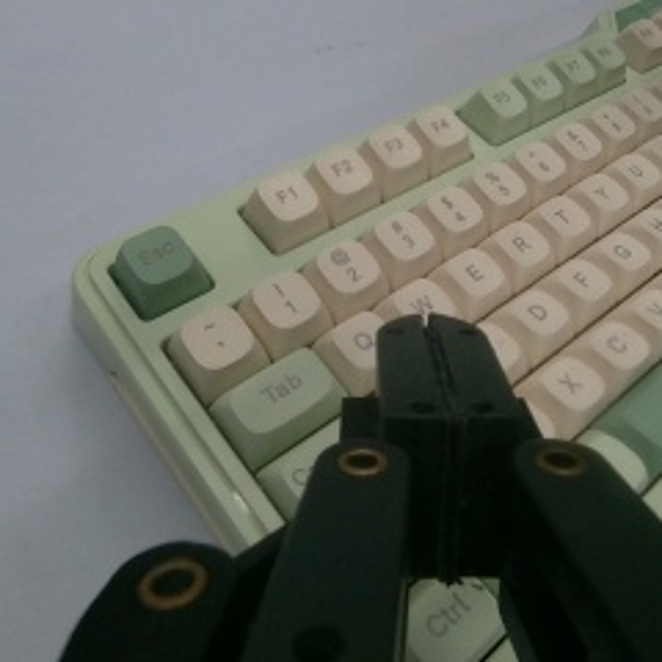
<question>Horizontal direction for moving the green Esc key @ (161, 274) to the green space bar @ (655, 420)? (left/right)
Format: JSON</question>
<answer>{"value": "right"}</answer>
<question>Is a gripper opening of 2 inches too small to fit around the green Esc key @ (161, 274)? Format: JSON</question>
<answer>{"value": false}</answer>
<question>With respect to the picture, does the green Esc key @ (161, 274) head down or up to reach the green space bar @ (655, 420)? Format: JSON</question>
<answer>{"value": "down"}</answer>
